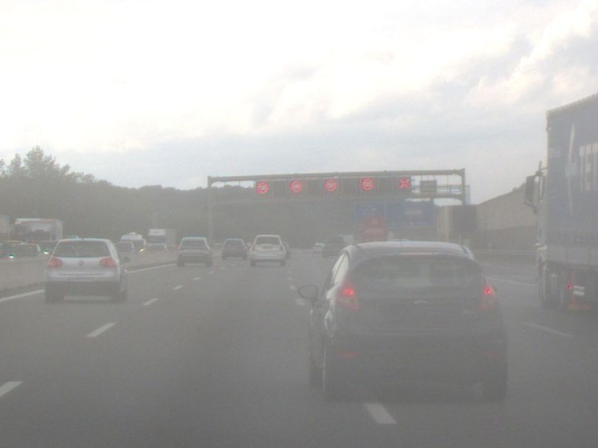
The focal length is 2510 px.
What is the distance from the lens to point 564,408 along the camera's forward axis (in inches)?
875

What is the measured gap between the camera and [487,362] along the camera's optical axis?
20991mm

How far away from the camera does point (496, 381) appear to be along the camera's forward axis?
2096cm

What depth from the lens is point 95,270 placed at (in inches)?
2180

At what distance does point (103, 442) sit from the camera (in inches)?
720

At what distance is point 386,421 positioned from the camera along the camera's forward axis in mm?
20731

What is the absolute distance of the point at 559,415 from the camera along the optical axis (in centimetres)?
2135

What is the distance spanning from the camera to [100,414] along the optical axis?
68.7 feet

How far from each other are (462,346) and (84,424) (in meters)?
3.26

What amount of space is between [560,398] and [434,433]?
4472 millimetres

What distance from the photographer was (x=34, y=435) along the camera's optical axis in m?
19.1

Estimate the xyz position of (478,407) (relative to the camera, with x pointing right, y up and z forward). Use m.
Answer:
(1.58, -1.61, 22.18)

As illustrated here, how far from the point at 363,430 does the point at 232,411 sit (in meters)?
2.03

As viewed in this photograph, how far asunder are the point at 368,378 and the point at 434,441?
2694 mm

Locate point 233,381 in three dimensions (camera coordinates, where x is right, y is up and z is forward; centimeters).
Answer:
(-67, -162, 2585)

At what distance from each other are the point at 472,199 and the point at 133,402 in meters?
3.93

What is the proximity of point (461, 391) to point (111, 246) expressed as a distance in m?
34.5

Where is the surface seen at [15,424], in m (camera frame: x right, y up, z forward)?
(-2.25, -1.58, 19.85)
